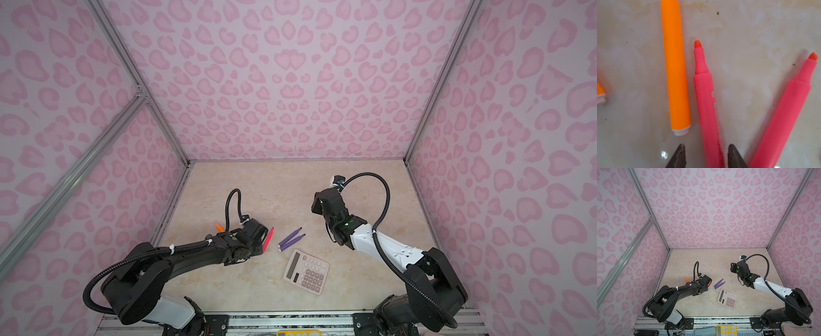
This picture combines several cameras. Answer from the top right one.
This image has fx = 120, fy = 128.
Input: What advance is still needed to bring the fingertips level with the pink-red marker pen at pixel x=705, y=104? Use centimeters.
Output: Approx. 1.5 cm.
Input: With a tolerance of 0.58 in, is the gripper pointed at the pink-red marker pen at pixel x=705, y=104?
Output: No.
